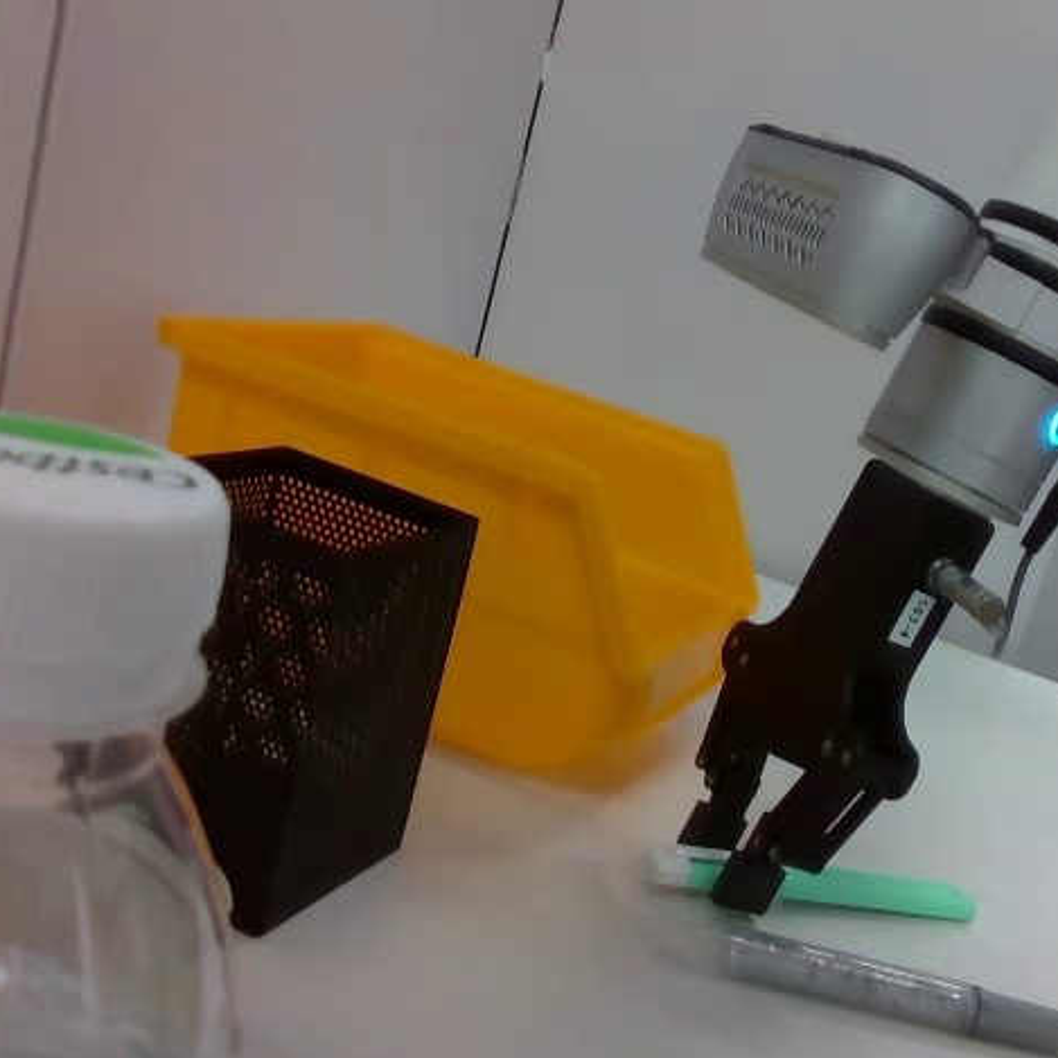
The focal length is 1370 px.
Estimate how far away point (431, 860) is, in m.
0.423
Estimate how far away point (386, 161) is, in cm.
74.2
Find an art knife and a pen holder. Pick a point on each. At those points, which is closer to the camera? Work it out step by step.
Art knife: pixel (876, 894), depth ≈ 46.7 cm
Pen holder: pixel (314, 680), depth ≈ 34.5 cm
Depths: 34.5 < 46.7
Closer to the camera: pen holder
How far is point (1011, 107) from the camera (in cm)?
80.3
